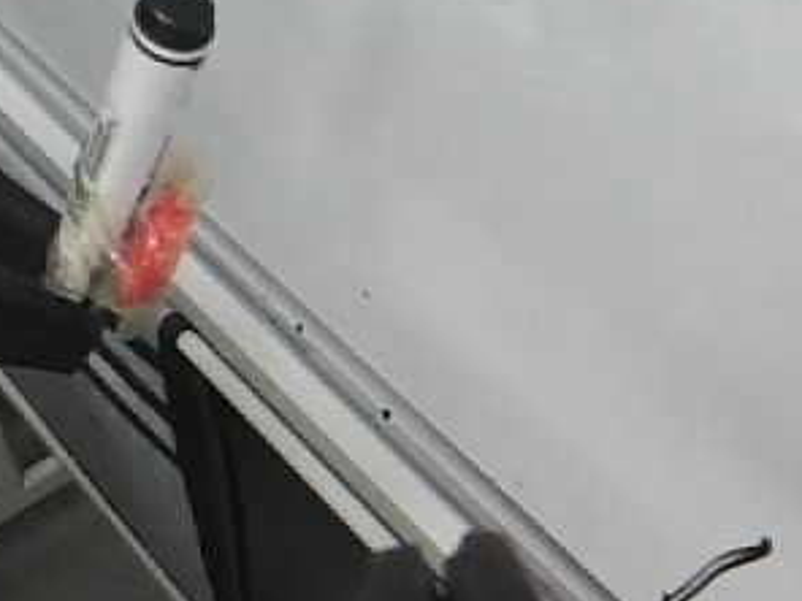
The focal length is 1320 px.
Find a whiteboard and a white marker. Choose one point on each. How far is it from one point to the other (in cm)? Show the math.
Whiteboard: at (751, 77), depth ≈ 23.4 cm
White marker: at (169, 39), depth ≈ 24.9 cm
Gap in the image plane ≈ 10.6 cm
Depth gap = 24.9 - 23.4 = 1.5 cm
Total distance = √(gap in the image plane² + depth gap²) = √(10.6² + 1.5²) = 10.7 cm
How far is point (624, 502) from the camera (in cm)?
34.0
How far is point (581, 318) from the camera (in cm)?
31.5
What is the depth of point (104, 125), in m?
0.27
